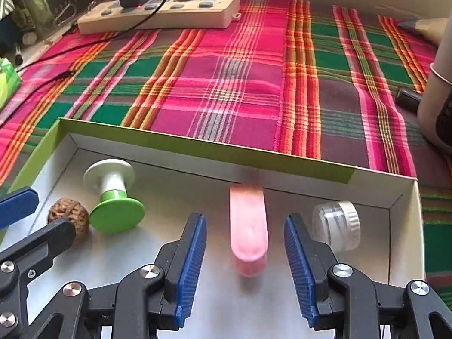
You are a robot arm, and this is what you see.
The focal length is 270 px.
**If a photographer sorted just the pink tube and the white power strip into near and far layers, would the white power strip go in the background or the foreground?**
The background.

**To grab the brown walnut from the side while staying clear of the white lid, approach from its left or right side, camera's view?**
Left.

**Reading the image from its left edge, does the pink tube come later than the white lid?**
No.

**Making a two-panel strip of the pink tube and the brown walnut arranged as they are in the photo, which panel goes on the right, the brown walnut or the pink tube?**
The pink tube.

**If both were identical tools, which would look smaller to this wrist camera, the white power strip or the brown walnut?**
The white power strip.

